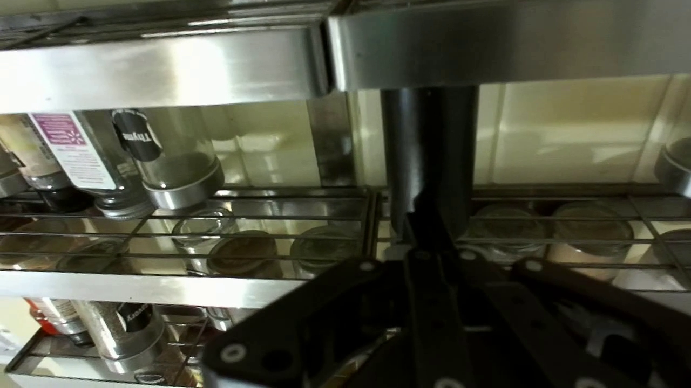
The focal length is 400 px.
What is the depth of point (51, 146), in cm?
21.7
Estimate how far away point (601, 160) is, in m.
0.24
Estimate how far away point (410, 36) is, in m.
0.13
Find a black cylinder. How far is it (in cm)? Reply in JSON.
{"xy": [430, 113], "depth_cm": 14.5}
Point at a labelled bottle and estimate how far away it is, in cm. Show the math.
Pixel: (162, 132)
Opposite edges: (136, 164), (208, 137)
Span in the image = sqrt((208 - 136)^2 + (164 - 137)^2) = 77 px
Physical span: about 4.1 cm
Distance = focal length * physical span / span in the image = 400 * 4.1 / 77 = 21.3 cm
